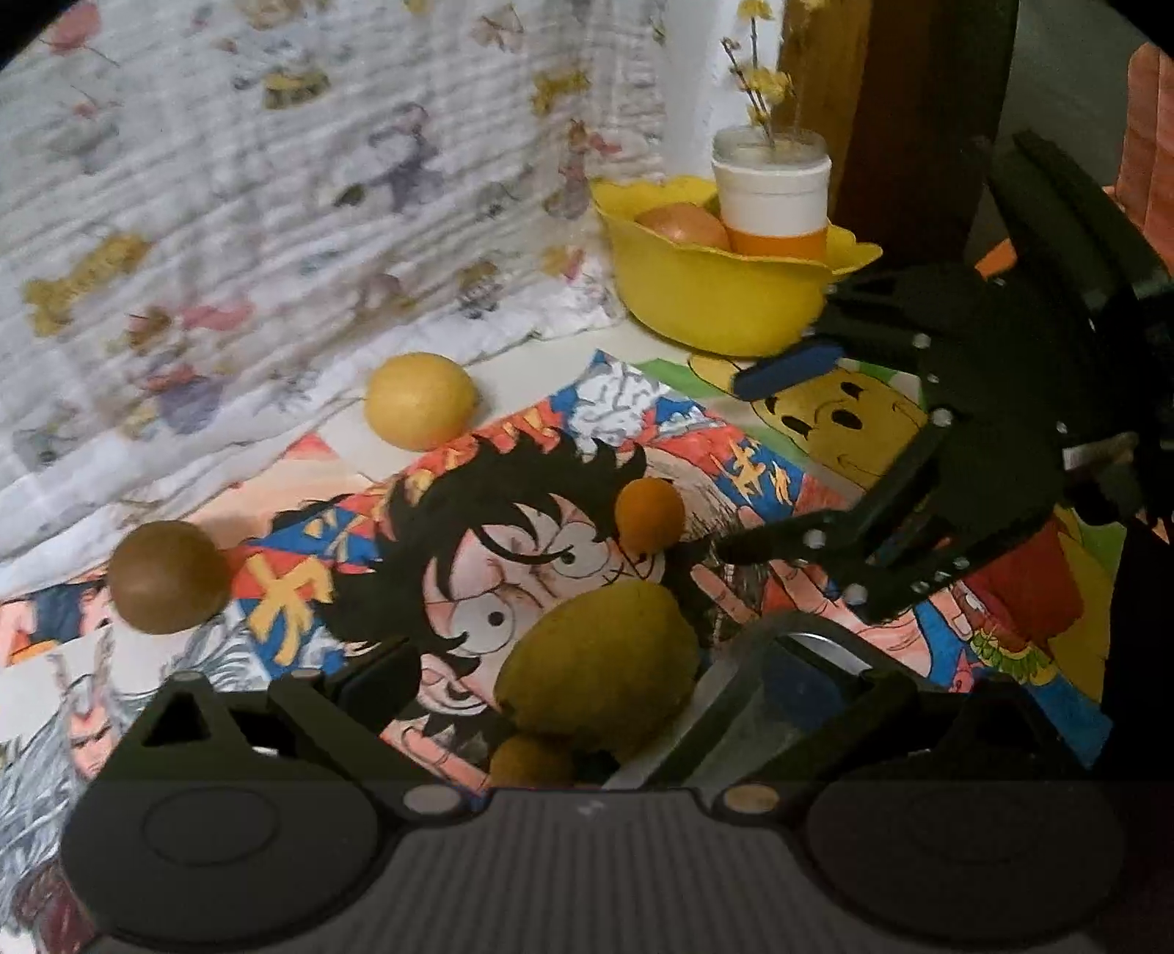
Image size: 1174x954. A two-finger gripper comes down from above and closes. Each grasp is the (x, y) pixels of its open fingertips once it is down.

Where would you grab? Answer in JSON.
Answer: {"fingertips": [[592, 515], [702, 541]]}

